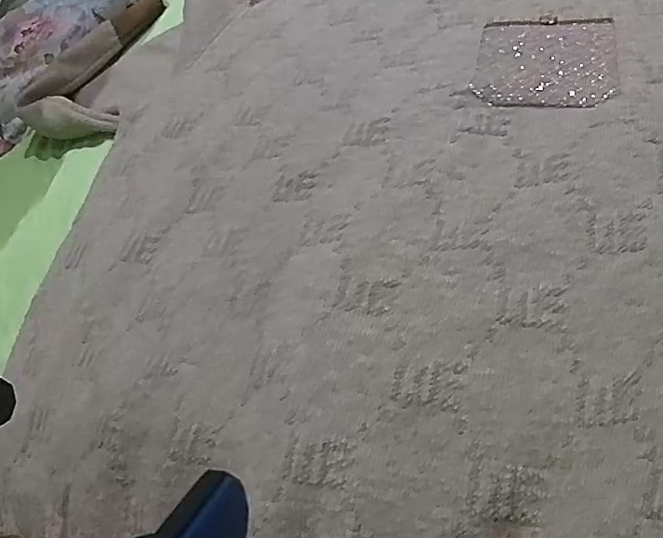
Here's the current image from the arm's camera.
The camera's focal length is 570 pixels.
[INFO] sensor-to-spot at pixel 508,330 distance (mm): 198
[INFO] the spot at pixel 170,211 depth (from camera) (mm): 339
[INFO] range to the spot at pixel 466,161 (mm): 261
[INFO] lens-to-spot at pixel 192,233 distance (mm): 316
[INFO] the spot at pixel 385,350 camera distance (mm): 211
[INFO] Distance (the spot at pixel 466,161, the spot at pixel 414,104) (mm): 60
[INFO] the spot at pixel 414,104 vs the spot at pixel 439,245 nearer camera: spot at pixel 439,245
